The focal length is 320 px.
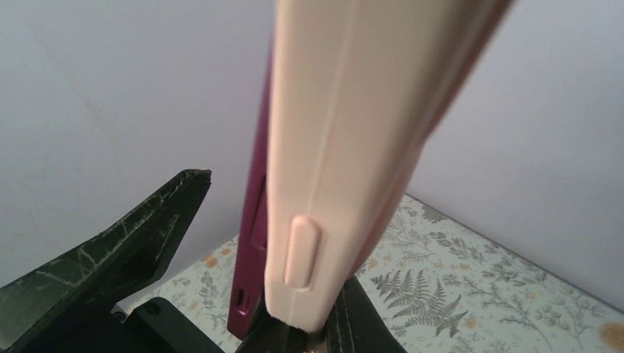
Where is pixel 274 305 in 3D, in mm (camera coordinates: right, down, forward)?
(-8, 28, 69)

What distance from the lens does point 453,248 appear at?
1.812 ft

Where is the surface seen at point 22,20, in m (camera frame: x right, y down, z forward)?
(-0.449, -0.244, 0.485)

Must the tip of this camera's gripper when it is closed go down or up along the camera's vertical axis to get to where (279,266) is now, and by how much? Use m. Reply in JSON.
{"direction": "up", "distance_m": 0.017}

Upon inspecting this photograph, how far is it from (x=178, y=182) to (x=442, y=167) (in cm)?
52.0

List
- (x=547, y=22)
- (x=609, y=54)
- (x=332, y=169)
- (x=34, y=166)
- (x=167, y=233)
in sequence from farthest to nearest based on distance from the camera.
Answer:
(x=34, y=166)
(x=547, y=22)
(x=609, y=54)
(x=167, y=233)
(x=332, y=169)

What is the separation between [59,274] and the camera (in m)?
0.099

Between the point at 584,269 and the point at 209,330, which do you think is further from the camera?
the point at 209,330

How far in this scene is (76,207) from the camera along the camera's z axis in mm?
618

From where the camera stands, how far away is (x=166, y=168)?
0.676 meters

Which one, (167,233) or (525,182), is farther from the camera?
(525,182)

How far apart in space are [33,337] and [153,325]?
5.0 cm

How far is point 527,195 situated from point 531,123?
11.4 centimetres

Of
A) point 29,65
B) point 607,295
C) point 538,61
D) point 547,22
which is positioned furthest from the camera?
point 29,65

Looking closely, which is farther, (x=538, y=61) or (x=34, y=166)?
(x=34, y=166)

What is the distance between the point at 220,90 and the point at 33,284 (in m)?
0.626

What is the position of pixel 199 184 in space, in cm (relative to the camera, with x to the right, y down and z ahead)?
(-4.2, 0.2, 11.7)

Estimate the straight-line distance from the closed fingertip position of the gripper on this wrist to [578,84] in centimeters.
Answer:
35.7

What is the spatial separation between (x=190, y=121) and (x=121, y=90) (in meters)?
0.136

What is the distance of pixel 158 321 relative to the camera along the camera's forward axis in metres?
0.143

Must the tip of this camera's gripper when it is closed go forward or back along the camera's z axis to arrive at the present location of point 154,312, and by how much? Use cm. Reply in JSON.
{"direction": "forward", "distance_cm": 5.2}

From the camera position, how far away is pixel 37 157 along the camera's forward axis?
0.558 m

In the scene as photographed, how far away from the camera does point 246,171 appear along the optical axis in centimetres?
77.7

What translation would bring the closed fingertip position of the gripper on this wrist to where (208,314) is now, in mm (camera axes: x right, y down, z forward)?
(-203, 225, 507)

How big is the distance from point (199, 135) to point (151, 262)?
1.939 ft

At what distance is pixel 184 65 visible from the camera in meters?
0.620

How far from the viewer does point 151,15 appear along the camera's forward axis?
0.563 meters
